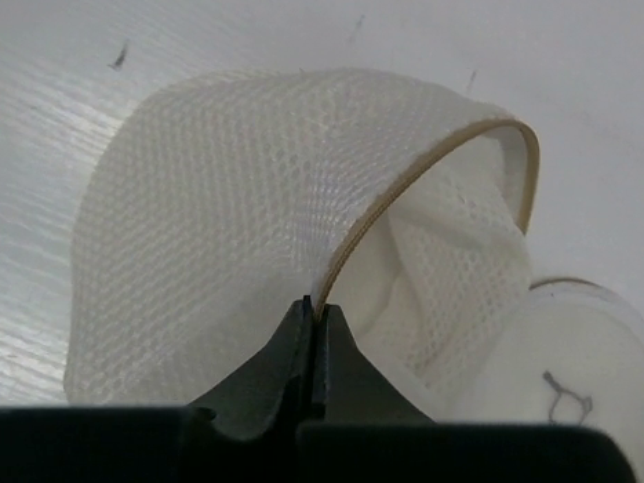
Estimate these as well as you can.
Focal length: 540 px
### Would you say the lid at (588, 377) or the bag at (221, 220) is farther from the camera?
the lid

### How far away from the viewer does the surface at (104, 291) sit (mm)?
226 millimeters

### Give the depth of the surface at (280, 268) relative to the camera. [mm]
222 millimeters

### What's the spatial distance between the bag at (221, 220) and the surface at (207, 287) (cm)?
2.9 centimeters

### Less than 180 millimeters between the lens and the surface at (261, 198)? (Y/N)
N

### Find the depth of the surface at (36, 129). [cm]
22.0 centimeters

